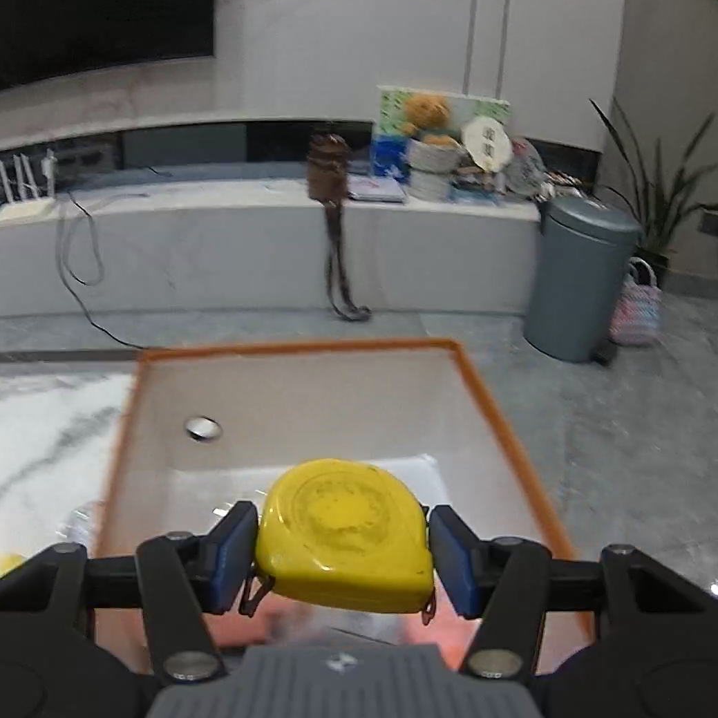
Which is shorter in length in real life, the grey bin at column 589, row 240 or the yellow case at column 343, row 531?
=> The yellow case.
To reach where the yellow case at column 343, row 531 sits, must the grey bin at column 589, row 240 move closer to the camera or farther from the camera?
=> Closer.
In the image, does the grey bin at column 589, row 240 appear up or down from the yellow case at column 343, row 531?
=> Up.
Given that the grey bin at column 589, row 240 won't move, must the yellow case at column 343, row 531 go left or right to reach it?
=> Right.
